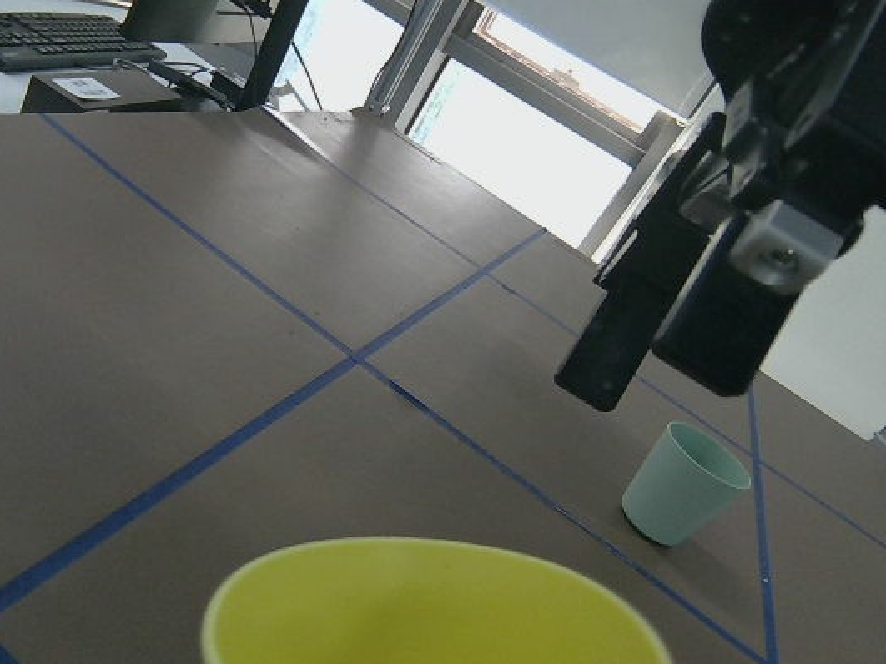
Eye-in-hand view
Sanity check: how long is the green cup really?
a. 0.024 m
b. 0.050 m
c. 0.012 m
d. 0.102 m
d.

